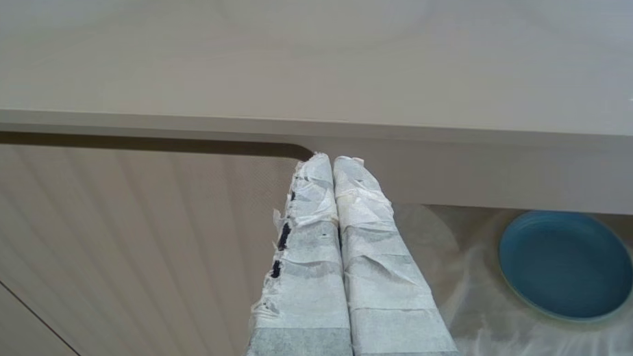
Give me the range from the camera to point 146,103. 33 cm
What is the depth value of point 241,194? 38 cm
Where along the depth axis is point 189,304, counting from the camera? 55 cm
Is point 101,103 located more distant from the camera compared to point 507,240? No
What is the distance between the camera and point 486,101? 33 cm
How far from the camera would you say point 137,150 is? 34 cm
